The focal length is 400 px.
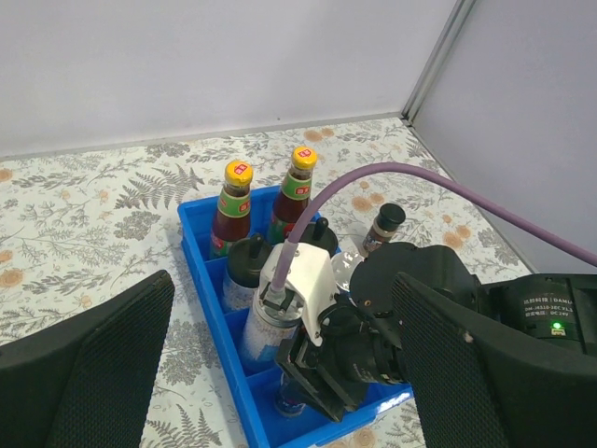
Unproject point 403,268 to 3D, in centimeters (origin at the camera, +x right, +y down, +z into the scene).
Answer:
(6.7, 2.9, 26.0)

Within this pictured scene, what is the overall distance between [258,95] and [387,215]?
0.374m

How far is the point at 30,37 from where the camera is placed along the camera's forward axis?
0.551 metres

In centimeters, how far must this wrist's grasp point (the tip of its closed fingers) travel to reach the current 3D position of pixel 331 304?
20.8

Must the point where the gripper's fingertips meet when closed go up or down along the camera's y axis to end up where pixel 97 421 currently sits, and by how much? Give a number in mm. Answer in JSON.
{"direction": "down", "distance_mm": 24}

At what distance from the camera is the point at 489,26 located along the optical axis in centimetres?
80.4

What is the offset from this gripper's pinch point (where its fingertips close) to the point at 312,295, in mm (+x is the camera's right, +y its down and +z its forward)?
(16, 35, 164)

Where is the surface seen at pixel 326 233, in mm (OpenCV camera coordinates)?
(38, 13, 541)

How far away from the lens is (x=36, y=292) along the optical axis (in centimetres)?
52.2

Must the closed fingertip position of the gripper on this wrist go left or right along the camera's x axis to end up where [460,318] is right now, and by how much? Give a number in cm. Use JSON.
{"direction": "right", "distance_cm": 4.5}

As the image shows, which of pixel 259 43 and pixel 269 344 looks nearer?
pixel 269 344

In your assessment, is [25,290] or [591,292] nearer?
[591,292]

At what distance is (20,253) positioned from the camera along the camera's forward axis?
1.811ft

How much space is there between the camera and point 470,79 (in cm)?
86.5

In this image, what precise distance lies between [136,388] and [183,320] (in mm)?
454

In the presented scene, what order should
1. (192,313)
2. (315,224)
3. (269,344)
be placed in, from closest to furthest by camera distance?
(269,344)
(315,224)
(192,313)

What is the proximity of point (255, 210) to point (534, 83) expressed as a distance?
1.877 feet

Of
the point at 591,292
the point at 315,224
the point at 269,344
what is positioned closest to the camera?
the point at 591,292

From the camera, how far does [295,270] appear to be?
316mm

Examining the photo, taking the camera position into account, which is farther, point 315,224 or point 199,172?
point 199,172

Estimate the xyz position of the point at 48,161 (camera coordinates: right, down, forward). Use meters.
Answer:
(-0.425, -0.107, 0.668)

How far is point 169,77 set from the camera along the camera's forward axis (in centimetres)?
68.7

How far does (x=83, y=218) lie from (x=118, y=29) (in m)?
0.292

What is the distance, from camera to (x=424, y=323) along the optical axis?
11.6 centimetres

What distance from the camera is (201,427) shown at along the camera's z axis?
1.526 ft

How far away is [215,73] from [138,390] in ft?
2.272
